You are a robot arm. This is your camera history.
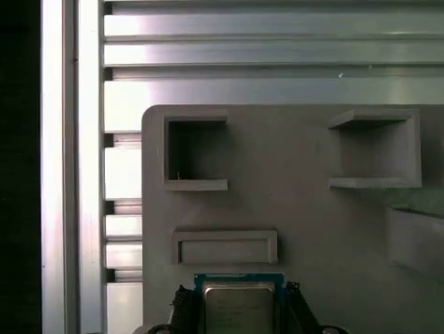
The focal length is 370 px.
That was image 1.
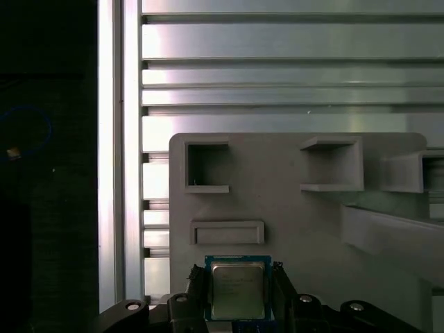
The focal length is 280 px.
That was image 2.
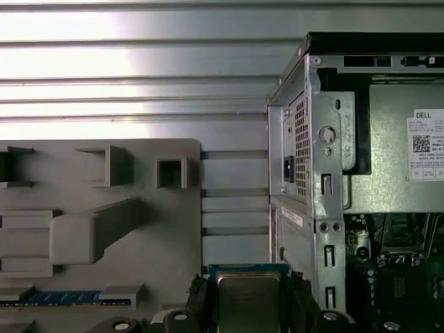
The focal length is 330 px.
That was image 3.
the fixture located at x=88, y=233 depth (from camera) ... 0.202 meters
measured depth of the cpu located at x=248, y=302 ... 0.149 meters
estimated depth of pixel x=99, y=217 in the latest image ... 0.217 meters
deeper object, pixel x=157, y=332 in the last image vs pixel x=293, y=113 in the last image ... pixel x=293, y=113 in the last image
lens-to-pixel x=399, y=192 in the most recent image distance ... 0.191 meters
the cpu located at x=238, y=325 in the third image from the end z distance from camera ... 0.146 meters
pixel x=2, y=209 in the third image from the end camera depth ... 1.046 meters
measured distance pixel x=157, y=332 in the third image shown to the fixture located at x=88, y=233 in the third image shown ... 0.114 meters
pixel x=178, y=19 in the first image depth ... 0.221 meters
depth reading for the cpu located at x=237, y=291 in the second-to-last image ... 0.142 meters
